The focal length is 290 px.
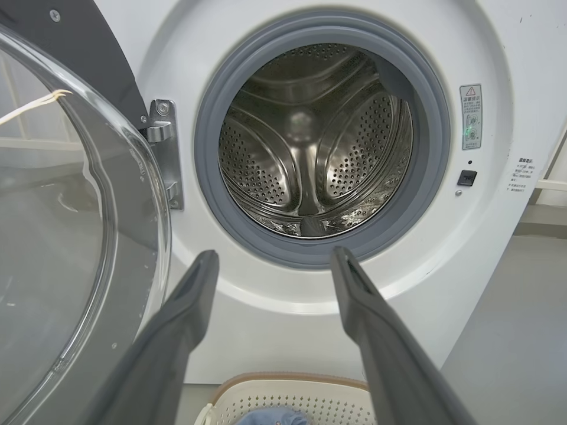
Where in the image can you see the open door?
(24, 236)

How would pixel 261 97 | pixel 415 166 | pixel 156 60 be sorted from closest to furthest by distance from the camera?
pixel 156 60
pixel 415 166
pixel 261 97

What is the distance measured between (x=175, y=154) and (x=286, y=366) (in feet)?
1.298

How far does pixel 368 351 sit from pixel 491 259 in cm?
43.9

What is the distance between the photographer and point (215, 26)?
27.6cm

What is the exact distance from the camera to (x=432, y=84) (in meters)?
0.313

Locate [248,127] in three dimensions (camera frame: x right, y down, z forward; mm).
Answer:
(-73, -175, 603)

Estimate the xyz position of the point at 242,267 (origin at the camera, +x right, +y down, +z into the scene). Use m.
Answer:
(-0.058, 0.078, 0.420)

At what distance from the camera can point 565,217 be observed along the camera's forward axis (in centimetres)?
116.9

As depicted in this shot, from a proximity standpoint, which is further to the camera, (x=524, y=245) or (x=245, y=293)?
(x=524, y=245)

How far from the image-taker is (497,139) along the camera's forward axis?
1.128 feet

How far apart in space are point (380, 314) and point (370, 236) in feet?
1.177

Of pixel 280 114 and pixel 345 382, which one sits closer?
pixel 345 382

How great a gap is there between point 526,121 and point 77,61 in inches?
17.00

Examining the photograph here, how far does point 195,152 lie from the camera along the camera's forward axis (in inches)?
13.07

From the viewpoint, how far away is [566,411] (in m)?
0.542

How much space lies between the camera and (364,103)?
1.870ft

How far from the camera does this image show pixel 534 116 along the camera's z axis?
1.048ft
